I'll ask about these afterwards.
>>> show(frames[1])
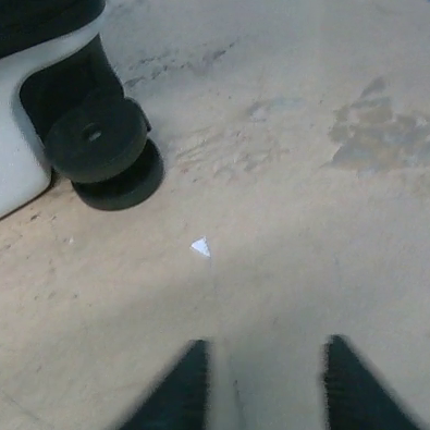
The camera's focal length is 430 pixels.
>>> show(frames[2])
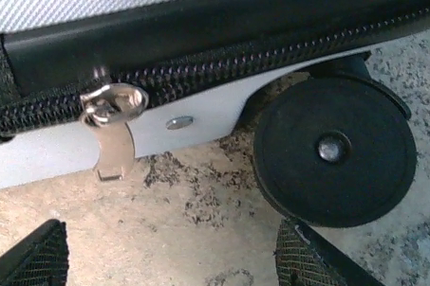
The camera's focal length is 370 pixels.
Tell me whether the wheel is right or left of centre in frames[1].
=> left
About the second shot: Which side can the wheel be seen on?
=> right
